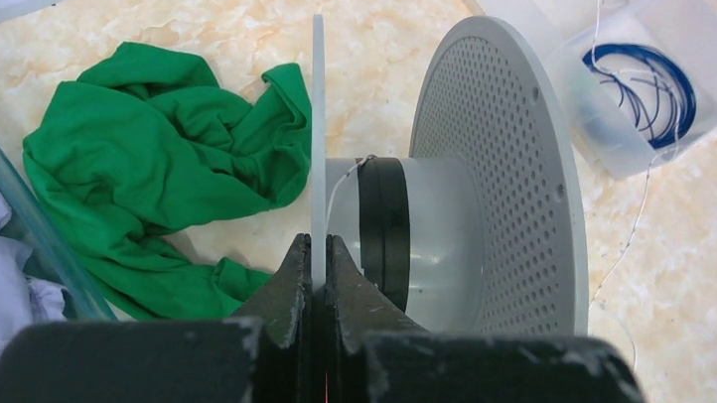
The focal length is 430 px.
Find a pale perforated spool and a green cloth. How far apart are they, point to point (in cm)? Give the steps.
Pale perforated spool: at (491, 123), depth ≈ 14.7 cm
Green cloth: at (157, 158), depth ≈ 34.3 cm
Difference across the image ≈ 18.9 cm
Depth difference = 34.3 − 14.7 = 19.6 cm
Total distance = √(difference across the image² + depth difference²) = √(18.9² + 19.6²) = 27.2 cm
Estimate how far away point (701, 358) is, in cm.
39.7
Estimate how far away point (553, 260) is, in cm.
11.0
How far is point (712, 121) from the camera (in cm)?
44.5
